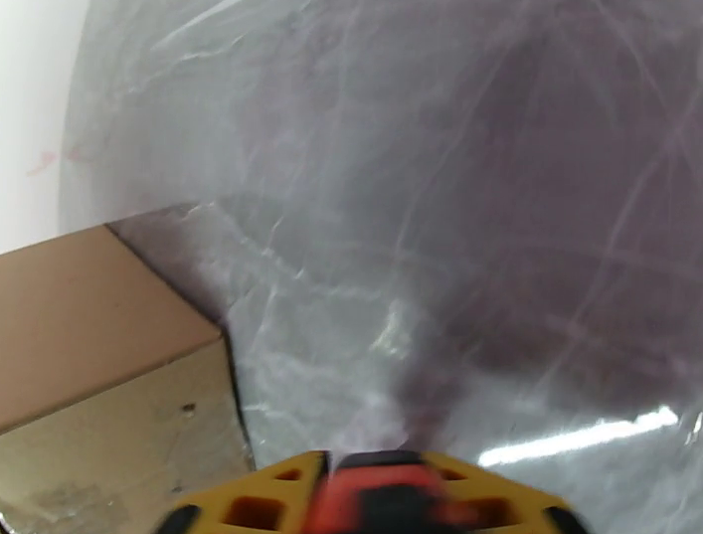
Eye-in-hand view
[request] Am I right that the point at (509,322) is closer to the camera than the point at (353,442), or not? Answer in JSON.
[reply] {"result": true}
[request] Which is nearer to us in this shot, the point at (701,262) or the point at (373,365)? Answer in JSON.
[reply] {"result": "point at (701,262)"}
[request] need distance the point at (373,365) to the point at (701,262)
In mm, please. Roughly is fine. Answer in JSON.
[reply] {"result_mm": 106}
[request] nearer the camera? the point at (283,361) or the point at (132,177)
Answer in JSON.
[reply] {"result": "point at (283,361)"}
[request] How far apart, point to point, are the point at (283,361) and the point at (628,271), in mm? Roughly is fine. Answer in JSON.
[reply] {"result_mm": 140}
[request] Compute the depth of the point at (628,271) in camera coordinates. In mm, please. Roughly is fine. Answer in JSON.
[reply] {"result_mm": 77}
